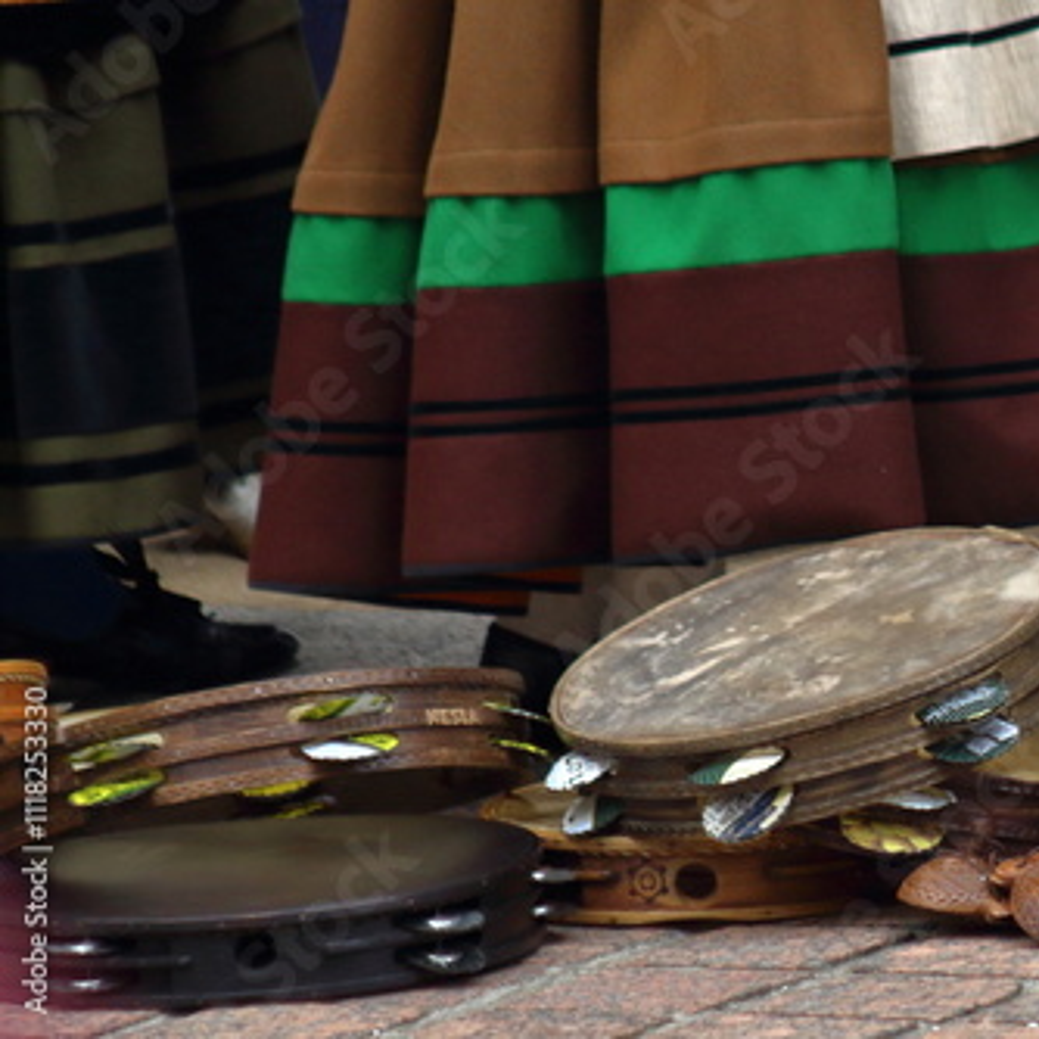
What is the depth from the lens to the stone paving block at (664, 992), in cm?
414.7
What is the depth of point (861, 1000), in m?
4.096
